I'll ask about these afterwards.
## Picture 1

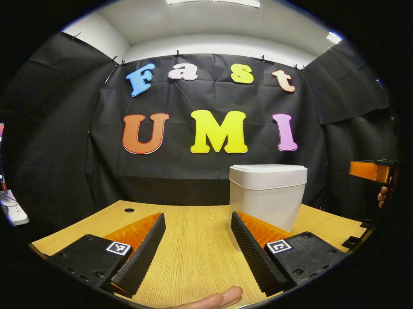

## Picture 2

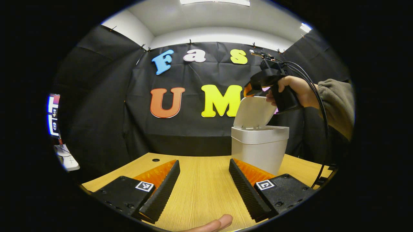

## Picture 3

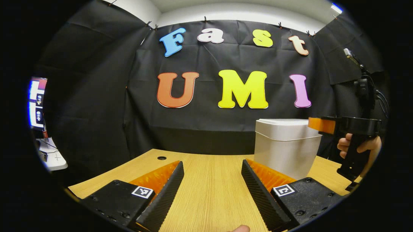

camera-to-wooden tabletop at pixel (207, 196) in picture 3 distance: 0.29 metres
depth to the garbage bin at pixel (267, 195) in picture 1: 0.25 metres
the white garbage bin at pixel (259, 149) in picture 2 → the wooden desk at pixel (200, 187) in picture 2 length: 0.27 metres
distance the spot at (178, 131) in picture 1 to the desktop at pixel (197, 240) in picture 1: 0.63 metres
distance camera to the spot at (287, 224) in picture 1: 0.26 metres
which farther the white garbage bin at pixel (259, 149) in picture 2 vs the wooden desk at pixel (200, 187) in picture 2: The wooden desk
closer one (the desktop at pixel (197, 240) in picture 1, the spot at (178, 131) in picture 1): The desktop at pixel (197, 240) in picture 1
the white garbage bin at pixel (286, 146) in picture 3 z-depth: 0.24 metres
